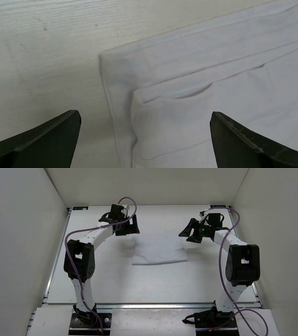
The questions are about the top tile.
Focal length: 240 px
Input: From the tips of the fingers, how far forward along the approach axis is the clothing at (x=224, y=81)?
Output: About 0.100 metres
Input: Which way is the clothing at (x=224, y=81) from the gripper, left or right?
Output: Right
